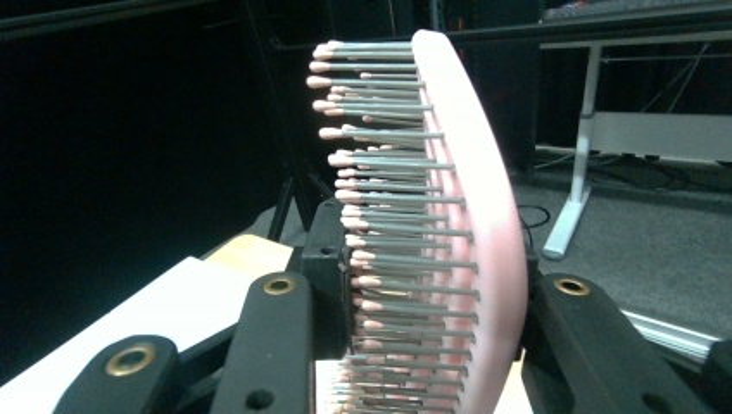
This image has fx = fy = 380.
How far away from the viewer does the point at (76, 157) sit (centimetres)? Return JSON. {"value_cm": 97.8}
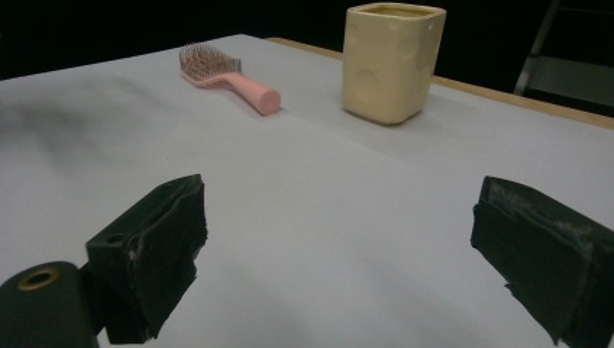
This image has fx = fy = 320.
How far away from the viewer does the point at (429, 64) sit (centimetres)? Return JSON. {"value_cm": 32.5}
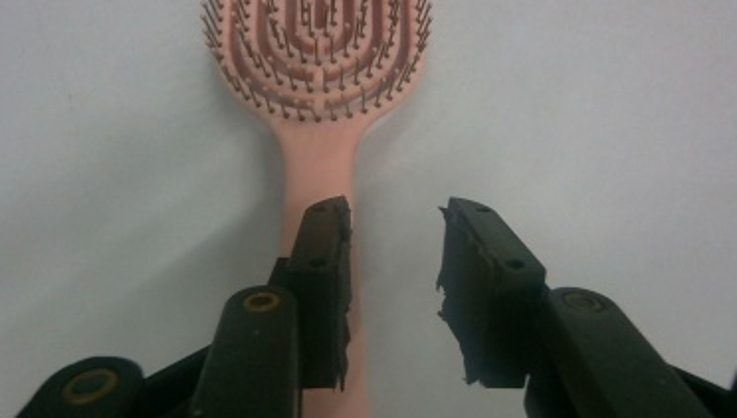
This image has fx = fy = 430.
How far away from the viewer does the point at (216, 30) sit (centimetres)? Return JSON. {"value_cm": 14.1}
